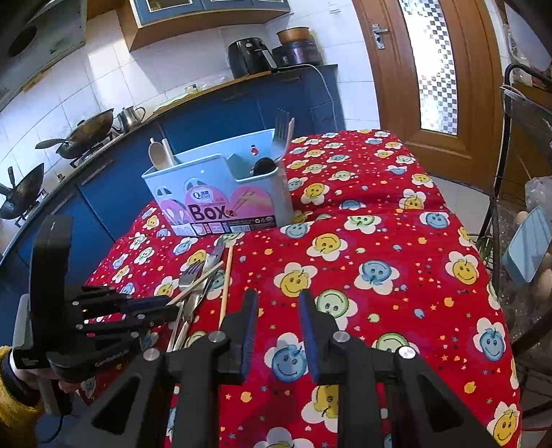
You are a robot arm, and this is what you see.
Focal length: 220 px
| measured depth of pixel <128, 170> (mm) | 654 |
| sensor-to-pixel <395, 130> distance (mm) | 1231 |
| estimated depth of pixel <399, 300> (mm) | 146 |
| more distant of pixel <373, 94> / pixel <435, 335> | pixel <373, 94> |
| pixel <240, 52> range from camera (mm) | 985 |
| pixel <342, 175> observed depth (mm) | 318 |
